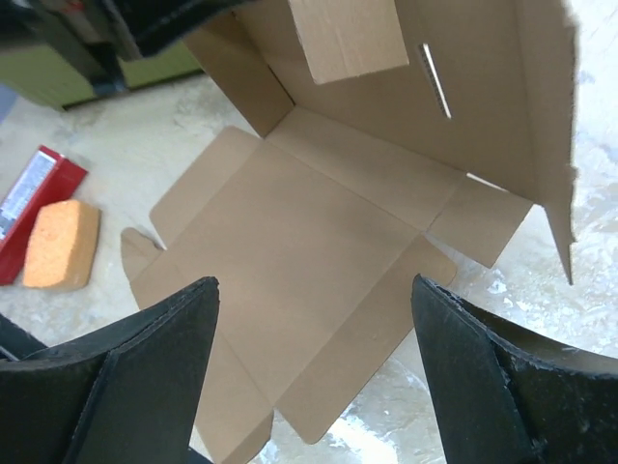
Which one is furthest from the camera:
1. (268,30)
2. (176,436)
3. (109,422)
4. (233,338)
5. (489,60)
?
(233,338)

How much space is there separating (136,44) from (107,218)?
0.37 meters

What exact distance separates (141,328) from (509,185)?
0.27m

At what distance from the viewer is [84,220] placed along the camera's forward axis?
0.47 m

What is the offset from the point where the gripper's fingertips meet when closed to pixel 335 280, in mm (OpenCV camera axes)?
(20, 25, 228)

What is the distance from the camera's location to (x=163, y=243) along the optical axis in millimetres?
465

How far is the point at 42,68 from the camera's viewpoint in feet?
1.52

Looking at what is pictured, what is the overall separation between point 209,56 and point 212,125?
0.16 m

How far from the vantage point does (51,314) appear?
0.48m

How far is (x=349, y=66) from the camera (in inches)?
6.53

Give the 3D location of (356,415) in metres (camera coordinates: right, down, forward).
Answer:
(0.038, 0.169, 0.360)

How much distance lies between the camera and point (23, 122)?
58.8 cm

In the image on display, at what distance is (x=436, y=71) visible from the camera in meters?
0.23

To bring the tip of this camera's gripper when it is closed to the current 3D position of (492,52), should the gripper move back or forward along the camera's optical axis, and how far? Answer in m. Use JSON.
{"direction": "forward", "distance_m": 0.033}

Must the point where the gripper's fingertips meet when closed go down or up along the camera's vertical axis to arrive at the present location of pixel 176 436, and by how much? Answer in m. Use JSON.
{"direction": "down", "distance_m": 0.037}

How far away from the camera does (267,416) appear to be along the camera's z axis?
367mm

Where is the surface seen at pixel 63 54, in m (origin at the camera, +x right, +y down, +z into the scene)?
(-0.100, -0.072, 0.148)

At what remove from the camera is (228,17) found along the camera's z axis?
0.33 meters

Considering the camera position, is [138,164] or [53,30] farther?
[138,164]

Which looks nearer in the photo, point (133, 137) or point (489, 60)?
point (489, 60)

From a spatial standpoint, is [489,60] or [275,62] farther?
[275,62]

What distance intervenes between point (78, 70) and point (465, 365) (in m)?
0.19

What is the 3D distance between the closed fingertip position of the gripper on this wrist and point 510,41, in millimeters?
140

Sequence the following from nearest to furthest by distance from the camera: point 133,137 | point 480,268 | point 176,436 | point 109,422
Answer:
point 109,422
point 176,436
point 480,268
point 133,137

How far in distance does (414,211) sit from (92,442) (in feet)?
1.02

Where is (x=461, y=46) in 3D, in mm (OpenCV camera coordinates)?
(74, -98, 193)

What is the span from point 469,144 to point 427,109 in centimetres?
4.0
